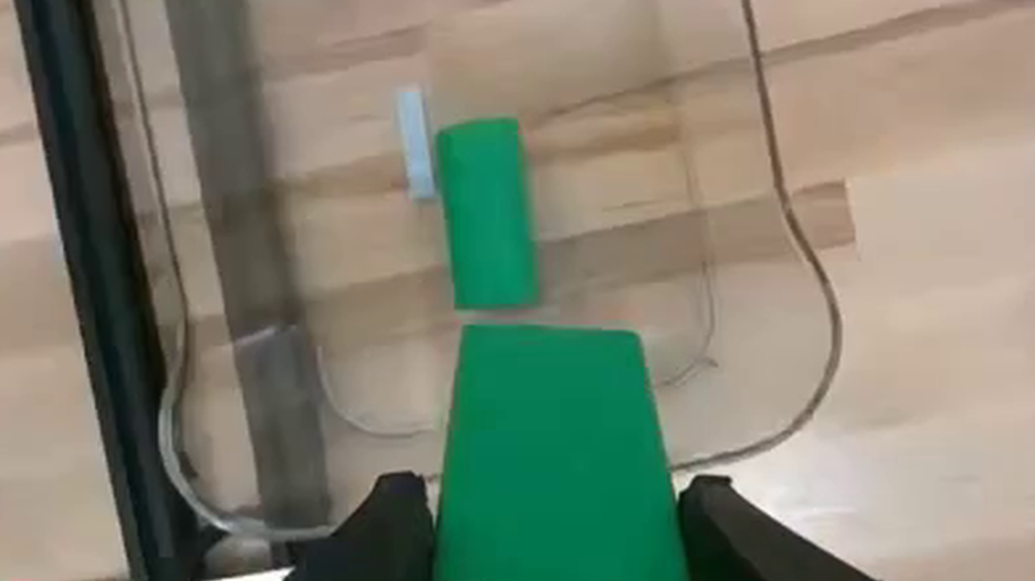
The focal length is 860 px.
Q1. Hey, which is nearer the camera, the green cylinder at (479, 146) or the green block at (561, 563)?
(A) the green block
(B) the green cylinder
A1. A

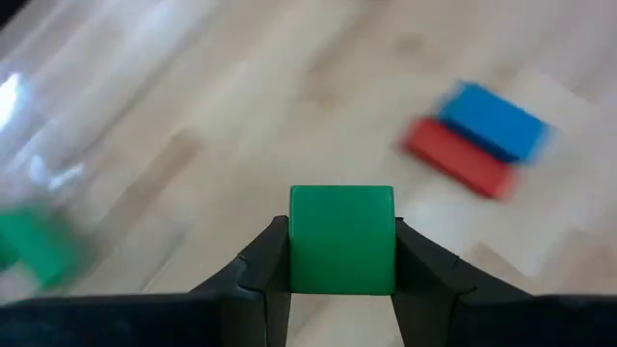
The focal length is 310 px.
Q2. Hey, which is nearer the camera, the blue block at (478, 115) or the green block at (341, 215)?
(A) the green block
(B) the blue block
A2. A

